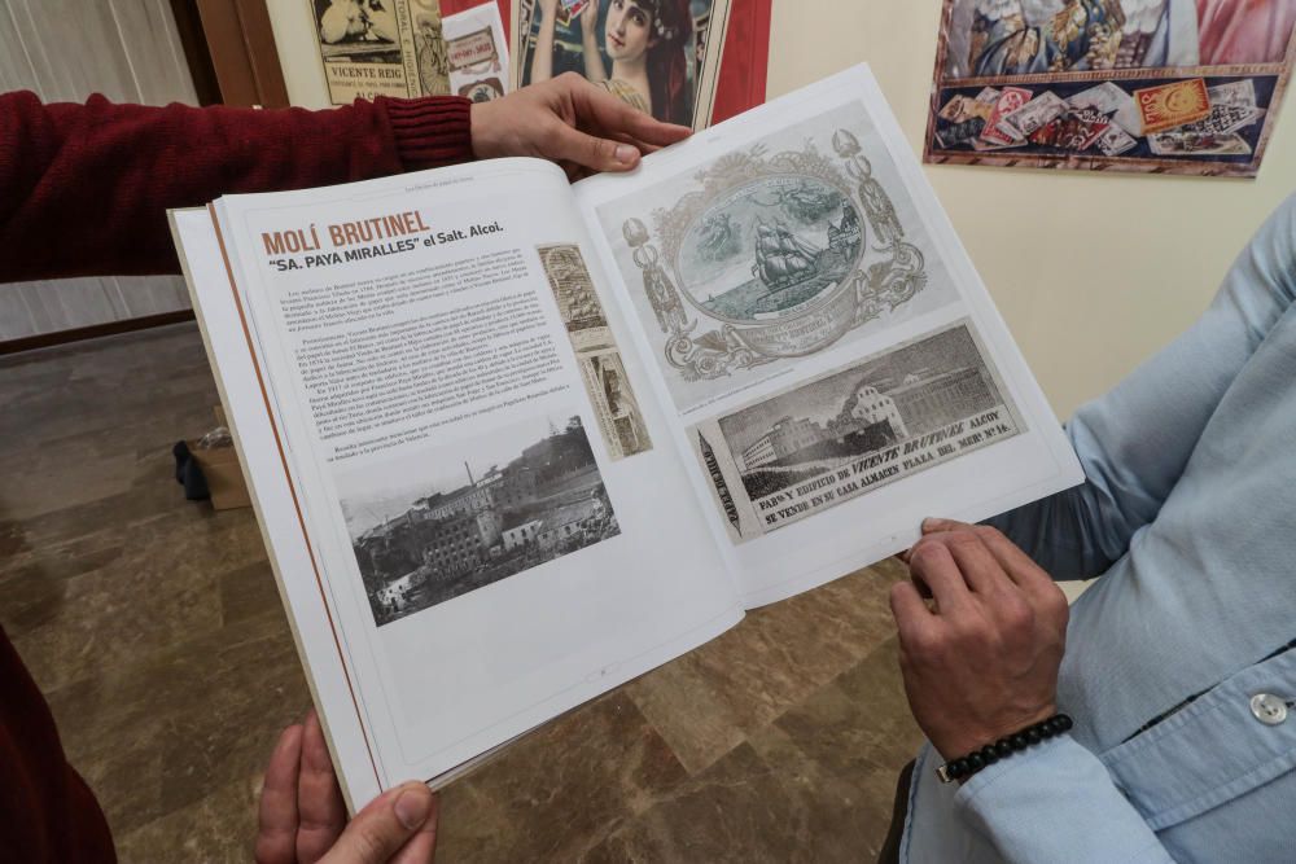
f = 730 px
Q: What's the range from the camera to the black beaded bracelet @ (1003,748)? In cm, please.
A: Around 35.4 cm.
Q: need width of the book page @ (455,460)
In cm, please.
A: Probably around 20.7 cm.
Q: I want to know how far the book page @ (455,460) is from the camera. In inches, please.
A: It's roughly 14.3 in from the lens.
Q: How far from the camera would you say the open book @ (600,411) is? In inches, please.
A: About 15.7 in.
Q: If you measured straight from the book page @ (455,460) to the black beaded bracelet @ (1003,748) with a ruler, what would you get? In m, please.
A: About 0.304 m.
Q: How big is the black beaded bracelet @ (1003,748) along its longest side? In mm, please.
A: I'd say 71 mm.
